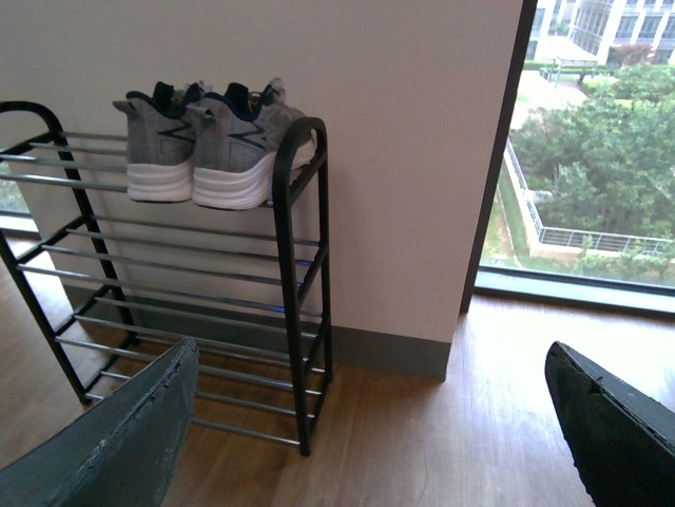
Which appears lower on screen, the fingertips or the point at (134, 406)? The point at (134, 406).
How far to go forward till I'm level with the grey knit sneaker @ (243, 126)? Approximately 38.2 cm.
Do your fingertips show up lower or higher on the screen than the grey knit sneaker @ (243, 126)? Lower.
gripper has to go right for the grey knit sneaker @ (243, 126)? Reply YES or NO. NO.
